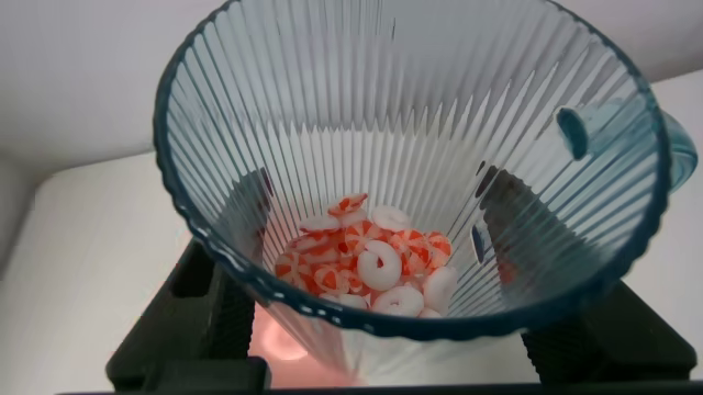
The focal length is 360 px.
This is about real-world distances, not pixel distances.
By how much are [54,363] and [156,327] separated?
1.098 feet

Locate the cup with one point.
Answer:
(406, 121)

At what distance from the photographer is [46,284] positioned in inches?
13.49

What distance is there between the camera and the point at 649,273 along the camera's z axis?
269 mm

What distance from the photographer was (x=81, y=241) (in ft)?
1.195

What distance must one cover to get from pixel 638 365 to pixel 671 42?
490 millimetres

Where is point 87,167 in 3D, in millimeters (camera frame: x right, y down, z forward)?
(-308, -35, 421)

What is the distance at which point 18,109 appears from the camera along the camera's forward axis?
359mm

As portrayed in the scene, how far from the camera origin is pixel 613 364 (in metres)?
0.064

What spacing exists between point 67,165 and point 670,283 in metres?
0.617

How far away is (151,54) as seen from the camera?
12.94 inches

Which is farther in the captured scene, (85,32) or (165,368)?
(85,32)

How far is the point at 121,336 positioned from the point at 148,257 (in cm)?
7.3

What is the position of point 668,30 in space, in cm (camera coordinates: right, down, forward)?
(34.3, -17.6, 37.3)

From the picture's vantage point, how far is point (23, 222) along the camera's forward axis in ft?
1.282

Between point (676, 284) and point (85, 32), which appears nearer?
point (676, 284)

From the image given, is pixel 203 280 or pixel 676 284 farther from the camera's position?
pixel 676 284

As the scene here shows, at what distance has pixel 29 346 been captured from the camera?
312mm
